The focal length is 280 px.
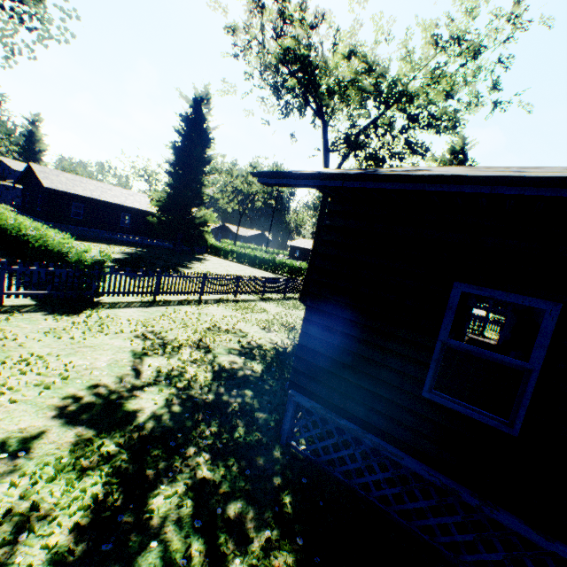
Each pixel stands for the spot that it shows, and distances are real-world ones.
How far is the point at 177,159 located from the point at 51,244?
24.8 meters

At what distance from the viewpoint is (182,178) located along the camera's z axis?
34594mm

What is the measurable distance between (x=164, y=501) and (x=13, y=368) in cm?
459

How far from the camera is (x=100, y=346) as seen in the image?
7.46 m

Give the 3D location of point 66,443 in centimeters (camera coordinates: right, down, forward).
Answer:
(-326, 240, 426)

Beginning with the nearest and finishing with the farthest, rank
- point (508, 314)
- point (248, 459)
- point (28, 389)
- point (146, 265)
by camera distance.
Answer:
point (248, 459) < point (28, 389) < point (508, 314) < point (146, 265)

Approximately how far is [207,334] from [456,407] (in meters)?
8.03

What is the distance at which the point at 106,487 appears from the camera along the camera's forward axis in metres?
3.71

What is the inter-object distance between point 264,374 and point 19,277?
845 centimetres

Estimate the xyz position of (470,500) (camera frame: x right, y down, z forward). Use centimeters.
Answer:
(226, 263, 342)

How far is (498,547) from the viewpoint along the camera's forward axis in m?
3.42

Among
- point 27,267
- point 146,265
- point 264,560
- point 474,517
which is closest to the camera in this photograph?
point 264,560

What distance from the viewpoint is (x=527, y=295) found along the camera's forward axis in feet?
10.6

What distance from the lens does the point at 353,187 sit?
10.6 ft

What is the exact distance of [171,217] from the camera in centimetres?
3928

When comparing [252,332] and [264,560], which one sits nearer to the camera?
[264,560]

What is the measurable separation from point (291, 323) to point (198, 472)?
9667mm

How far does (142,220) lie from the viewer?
3628 centimetres

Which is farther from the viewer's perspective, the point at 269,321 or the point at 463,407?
the point at 269,321

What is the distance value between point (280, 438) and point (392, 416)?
7.53ft

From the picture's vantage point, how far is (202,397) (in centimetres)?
616

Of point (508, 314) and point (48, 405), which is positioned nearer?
point (48, 405)

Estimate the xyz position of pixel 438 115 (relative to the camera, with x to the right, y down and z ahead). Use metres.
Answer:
(8.30, -8.96, 15.13)
